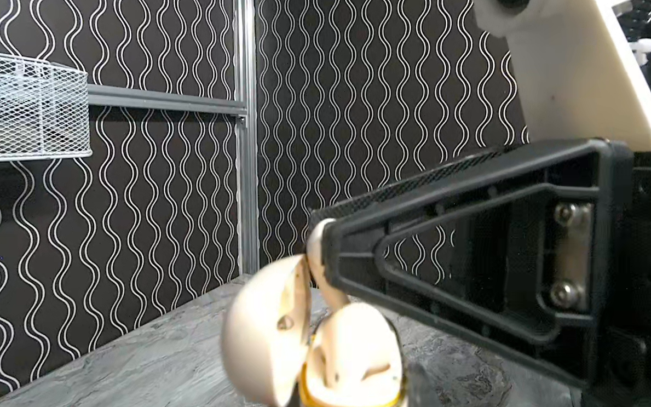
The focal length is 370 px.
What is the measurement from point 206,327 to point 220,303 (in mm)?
93

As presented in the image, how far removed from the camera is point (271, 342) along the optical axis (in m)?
0.075

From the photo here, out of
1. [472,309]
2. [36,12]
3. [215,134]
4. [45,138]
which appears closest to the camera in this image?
[472,309]

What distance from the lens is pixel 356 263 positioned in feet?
0.321

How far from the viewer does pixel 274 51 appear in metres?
0.902

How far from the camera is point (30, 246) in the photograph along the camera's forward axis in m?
0.605

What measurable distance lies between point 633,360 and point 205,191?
873 millimetres

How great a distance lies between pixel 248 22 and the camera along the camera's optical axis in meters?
0.911

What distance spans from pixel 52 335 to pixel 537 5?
2.522 ft

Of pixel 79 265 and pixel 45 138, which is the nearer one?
pixel 45 138

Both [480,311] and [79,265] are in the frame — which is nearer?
[480,311]

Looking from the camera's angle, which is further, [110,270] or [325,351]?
[110,270]

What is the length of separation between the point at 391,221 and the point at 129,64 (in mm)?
755

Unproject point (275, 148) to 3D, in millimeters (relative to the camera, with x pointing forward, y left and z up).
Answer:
(944, 124, 135)

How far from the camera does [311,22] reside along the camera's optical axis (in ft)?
2.738

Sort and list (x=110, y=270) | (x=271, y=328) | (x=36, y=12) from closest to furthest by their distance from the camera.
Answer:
(x=271, y=328) → (x=36, y=12) → (x=110, y=270)

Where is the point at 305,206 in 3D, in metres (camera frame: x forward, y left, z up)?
(0.920, 0.047, -0.004)

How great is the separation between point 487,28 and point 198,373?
595 mm

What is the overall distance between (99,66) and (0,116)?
265mm

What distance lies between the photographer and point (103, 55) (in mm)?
663

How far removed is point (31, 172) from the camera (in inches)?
23.45

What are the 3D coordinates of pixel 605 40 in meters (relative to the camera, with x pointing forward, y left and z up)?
(0.103, -0.087, 0.047)

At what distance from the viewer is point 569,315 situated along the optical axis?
99mm
